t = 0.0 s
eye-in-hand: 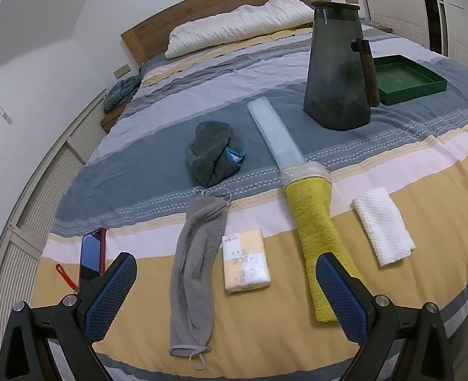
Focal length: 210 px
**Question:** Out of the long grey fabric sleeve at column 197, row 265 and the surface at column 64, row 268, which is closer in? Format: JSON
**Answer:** {"answer": "long grey fabric sleeve at column 197, row 265"}

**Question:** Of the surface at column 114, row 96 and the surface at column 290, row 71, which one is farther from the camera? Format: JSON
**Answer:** {"answer": "surface at column 114, row 96"}

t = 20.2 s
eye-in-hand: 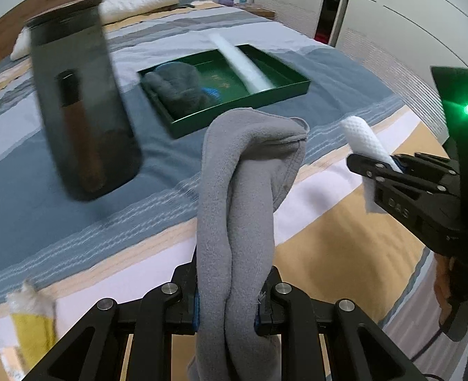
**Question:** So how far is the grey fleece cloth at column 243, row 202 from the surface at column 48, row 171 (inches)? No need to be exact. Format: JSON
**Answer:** {"answer_in": 13}

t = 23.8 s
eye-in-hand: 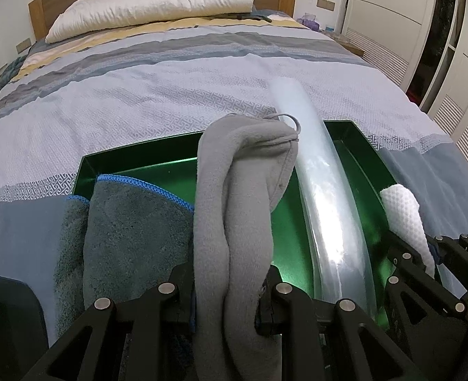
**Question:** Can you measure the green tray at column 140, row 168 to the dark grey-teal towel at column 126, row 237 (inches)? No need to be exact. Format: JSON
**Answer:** {"answer_in": 4}

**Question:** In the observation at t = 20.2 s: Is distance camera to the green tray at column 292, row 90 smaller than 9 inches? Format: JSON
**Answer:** {"answer": false}

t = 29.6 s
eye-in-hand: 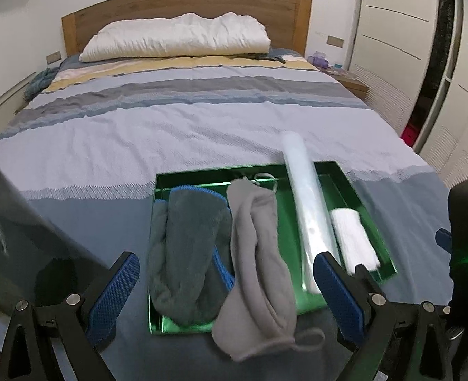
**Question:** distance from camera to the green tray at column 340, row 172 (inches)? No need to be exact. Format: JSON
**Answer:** {"answer_in": 14}

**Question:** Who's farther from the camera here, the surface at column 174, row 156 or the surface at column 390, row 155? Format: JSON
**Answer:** {"answer": "surface at column 390, row 155"}

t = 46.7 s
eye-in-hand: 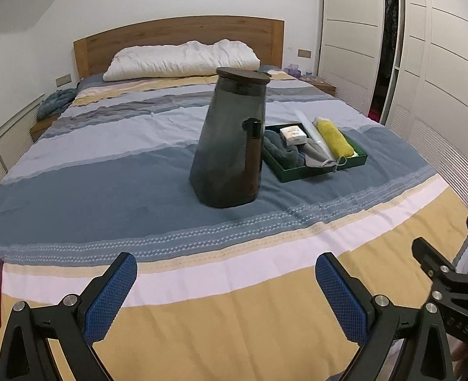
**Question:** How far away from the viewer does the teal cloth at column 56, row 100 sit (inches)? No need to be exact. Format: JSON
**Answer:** {"answer_in": 44}

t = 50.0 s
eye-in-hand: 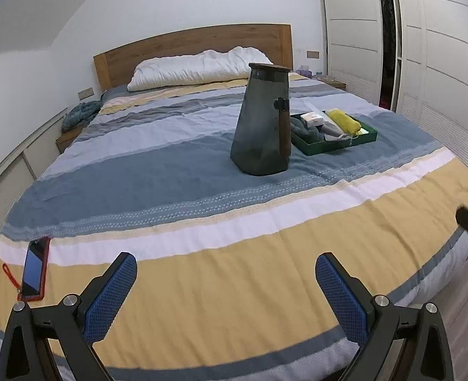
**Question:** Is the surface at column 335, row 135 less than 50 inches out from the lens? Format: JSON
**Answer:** {"answer": true}

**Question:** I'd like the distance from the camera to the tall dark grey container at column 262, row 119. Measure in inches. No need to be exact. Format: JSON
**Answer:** {"answer_in": 16}

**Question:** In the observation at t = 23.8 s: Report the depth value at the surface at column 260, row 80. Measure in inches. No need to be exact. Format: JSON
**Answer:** {"answer_in": 13}

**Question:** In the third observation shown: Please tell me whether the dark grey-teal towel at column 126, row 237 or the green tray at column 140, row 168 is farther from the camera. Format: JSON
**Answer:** {"answer": "green tray"}

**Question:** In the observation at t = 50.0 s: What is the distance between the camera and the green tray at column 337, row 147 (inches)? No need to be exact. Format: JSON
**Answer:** {"answer_in": 21}

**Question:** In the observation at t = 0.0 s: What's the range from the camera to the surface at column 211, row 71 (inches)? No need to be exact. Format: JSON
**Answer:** {"answer_in": 35}

